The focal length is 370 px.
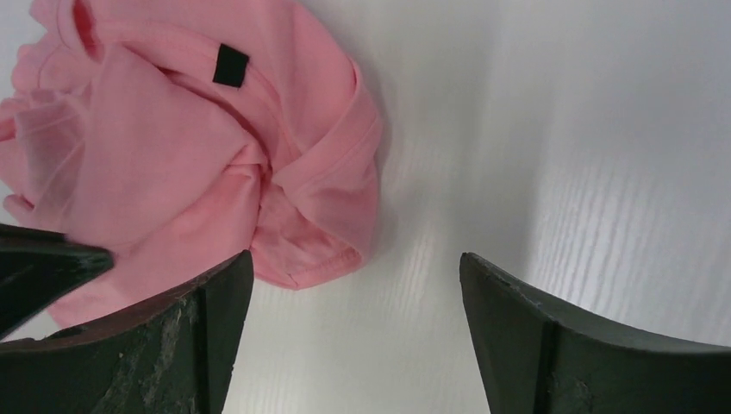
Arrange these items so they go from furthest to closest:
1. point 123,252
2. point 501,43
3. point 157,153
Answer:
point 123,252 > point 157,153 > point 501,43

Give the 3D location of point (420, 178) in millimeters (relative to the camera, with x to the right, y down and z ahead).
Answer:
(28, -16, 195)

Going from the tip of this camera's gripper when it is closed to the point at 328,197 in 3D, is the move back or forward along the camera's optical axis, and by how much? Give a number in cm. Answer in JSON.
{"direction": "forward", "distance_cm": 4.0}

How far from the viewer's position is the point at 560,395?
0.075 m

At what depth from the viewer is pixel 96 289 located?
0.255 m

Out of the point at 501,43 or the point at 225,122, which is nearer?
the point at 501,43

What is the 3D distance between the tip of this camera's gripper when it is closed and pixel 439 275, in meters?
0.066

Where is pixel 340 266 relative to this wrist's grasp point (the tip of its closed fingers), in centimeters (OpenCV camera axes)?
(-1.0, 1.2, 6.1)

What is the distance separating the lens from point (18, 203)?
0.780ft

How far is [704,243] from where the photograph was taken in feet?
0.517

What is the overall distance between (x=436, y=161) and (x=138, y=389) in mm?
156

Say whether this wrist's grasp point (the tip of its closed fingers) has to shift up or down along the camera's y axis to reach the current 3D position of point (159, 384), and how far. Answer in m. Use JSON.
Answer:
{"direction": "down", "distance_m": 0.017}

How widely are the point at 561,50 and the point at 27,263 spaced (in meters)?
0.270

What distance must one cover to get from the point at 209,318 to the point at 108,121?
0.482ft

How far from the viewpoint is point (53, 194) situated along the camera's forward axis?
0.717 feet

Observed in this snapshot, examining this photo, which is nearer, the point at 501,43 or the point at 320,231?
the point at 501,43

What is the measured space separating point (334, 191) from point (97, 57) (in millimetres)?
162

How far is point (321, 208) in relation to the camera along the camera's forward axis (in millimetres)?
189

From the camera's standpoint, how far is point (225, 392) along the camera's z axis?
0.119 metres

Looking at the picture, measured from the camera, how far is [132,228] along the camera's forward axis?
0.210m

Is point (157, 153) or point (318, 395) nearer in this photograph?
point (157, 153)

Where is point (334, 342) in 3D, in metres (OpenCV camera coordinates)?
(-0.019, 0.080, 0.222)

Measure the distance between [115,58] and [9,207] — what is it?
0.443 feet

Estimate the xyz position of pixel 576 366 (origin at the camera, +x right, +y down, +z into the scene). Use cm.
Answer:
(4.0, 3.0, 7.0)

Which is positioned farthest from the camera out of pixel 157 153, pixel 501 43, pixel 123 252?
pixel 123 252

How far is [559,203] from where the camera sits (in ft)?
0.573

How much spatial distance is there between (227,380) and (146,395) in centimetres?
5.0
